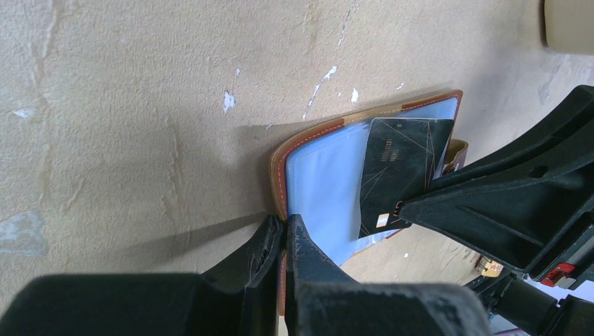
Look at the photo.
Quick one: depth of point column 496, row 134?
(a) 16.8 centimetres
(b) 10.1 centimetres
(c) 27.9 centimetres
c
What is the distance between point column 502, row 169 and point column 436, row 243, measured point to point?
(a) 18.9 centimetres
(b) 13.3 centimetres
b
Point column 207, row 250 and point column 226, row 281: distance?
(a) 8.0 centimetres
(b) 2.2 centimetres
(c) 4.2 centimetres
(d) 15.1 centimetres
a
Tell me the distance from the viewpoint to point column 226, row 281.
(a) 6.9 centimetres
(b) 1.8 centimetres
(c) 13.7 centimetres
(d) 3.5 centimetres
a
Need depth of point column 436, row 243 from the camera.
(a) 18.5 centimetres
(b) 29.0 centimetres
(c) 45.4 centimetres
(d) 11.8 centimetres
b
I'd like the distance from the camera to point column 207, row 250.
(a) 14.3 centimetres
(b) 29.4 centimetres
a
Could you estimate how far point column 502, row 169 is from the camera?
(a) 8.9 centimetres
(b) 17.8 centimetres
b
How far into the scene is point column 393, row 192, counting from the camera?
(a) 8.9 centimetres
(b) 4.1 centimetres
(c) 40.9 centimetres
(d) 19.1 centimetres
d
